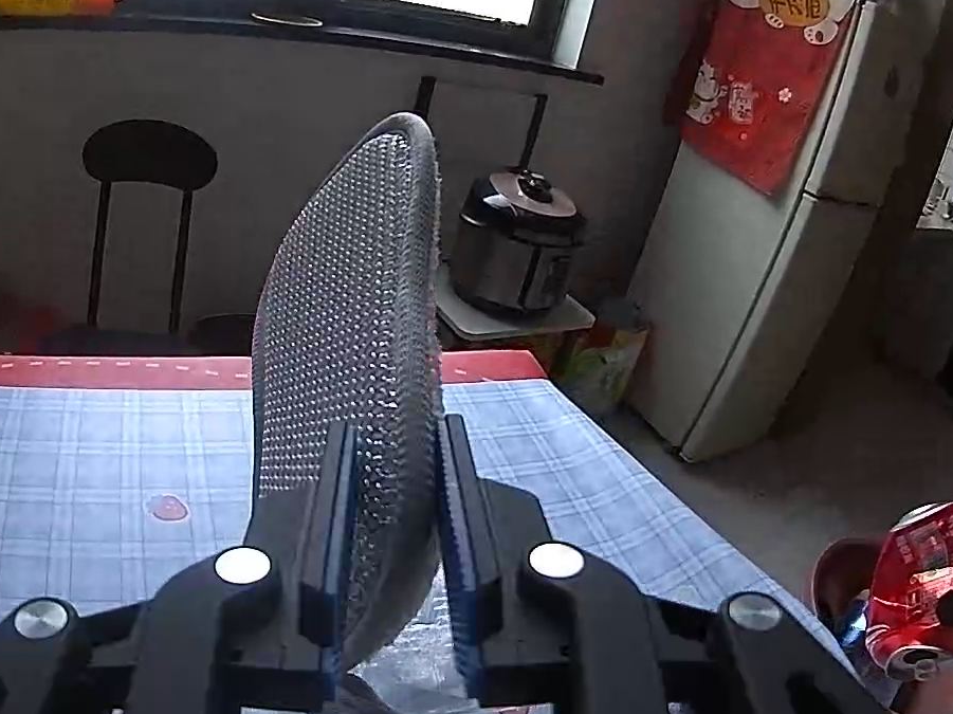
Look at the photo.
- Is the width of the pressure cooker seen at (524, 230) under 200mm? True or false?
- False.
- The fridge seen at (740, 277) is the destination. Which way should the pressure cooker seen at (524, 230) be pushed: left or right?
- Right.
